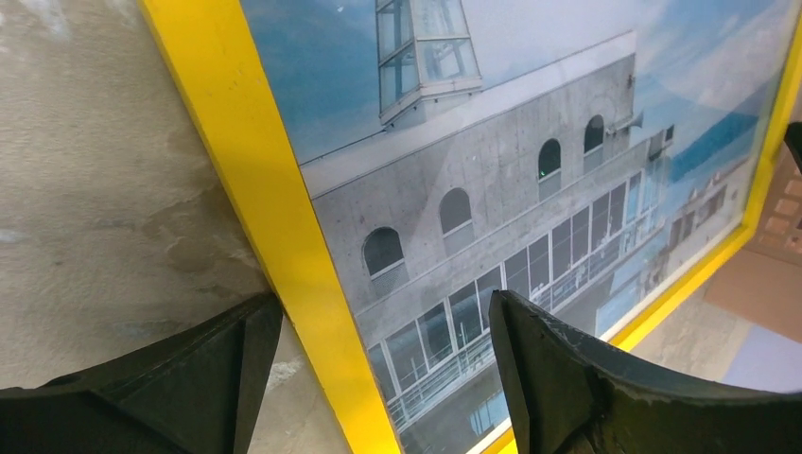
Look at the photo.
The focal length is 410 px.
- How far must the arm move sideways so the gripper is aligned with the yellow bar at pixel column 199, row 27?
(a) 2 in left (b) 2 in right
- a
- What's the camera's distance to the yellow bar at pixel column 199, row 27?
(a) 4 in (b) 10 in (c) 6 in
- a
